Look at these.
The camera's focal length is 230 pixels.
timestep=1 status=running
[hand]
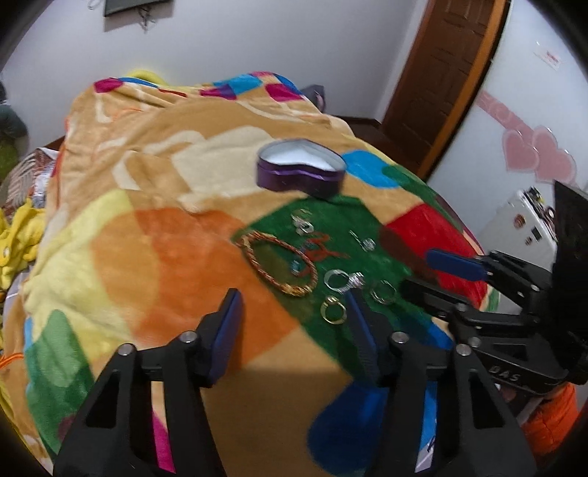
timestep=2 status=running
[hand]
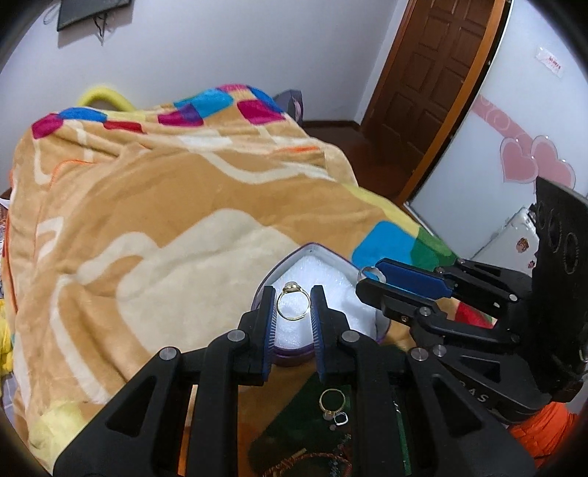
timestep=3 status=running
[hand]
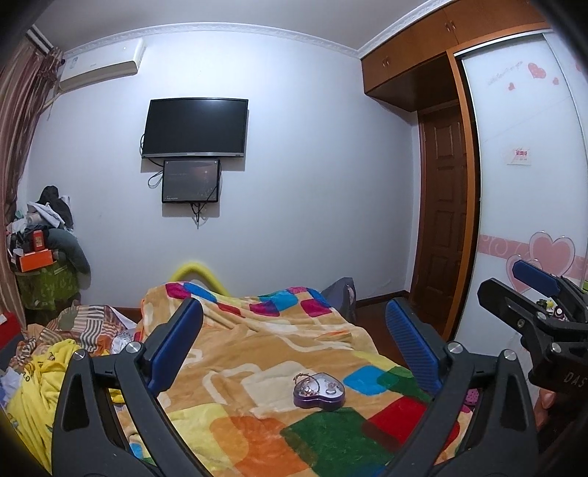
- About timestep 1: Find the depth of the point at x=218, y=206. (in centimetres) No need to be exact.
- 21 centimetres
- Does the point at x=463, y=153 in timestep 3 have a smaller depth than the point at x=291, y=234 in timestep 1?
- Nope
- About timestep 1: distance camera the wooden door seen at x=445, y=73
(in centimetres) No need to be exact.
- 113 centimetres
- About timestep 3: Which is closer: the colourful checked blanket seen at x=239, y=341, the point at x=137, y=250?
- The colourful checked blanket seen at x=239, y=341
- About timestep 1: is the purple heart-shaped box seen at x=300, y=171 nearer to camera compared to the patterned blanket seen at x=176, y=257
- Nope
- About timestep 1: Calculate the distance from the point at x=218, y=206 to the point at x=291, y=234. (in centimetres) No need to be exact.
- 8 centimetres
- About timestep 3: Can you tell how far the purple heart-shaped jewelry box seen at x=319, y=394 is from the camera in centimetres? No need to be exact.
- 35 centimetres
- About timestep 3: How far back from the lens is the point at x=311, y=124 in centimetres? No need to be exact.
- 163 centimetres
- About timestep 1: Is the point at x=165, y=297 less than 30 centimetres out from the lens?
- Yep
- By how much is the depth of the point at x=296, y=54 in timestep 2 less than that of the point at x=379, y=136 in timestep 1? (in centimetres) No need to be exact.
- 77 centimetres
